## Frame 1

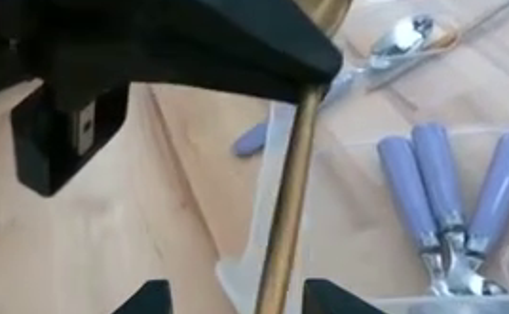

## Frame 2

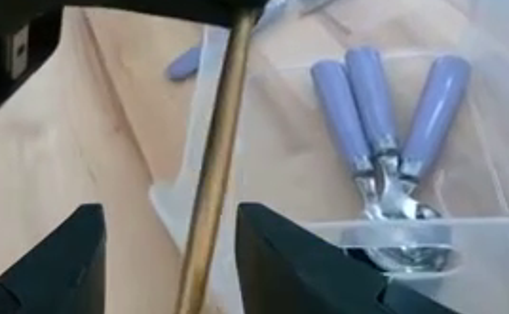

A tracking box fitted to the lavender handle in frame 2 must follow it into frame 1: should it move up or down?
down
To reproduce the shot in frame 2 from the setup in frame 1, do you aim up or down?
down
